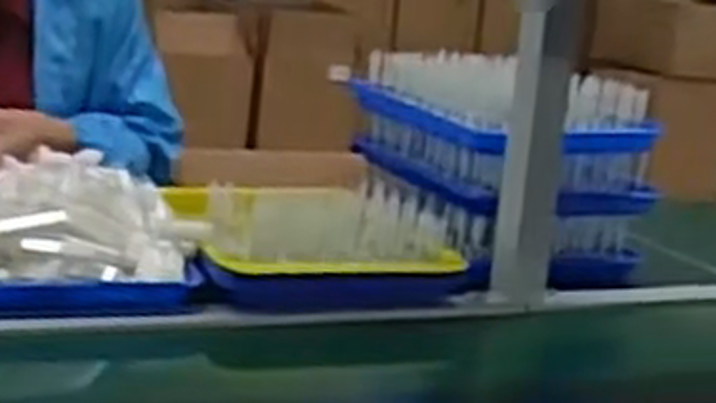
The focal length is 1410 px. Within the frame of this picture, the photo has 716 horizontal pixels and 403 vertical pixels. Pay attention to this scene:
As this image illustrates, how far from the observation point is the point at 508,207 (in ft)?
4.369

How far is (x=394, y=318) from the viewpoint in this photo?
132.8 centimetres

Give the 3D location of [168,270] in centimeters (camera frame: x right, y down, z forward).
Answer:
(-16.7, 6.1, 124.2)

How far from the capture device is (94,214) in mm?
1269

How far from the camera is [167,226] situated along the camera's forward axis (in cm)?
130.9

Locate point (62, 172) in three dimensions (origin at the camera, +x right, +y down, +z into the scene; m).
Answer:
(-0.273, -0.026, 1.298)

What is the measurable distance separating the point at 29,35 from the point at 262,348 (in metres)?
0.521

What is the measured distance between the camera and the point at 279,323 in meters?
1.275

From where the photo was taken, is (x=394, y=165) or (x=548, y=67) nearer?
(x=548, y=67)

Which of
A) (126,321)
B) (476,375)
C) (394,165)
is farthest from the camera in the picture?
(394,165)

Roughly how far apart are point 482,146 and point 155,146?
1.454 ft

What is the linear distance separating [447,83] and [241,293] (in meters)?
0.476

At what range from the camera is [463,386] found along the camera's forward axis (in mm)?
1387

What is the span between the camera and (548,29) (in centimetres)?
127.3

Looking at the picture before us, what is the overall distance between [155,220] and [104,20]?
408 mm

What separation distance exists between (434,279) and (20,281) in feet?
1.261

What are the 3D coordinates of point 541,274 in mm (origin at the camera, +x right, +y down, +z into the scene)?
(172, 68, 1330)

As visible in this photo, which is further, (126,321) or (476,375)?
(476,375)

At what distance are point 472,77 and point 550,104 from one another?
0.333 meters

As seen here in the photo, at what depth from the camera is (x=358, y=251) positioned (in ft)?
4.275

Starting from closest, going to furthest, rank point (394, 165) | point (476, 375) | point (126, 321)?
1. point (126, 321)
2. point (476, 375)
3. point (394, 165)

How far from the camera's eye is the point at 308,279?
4.188 ft
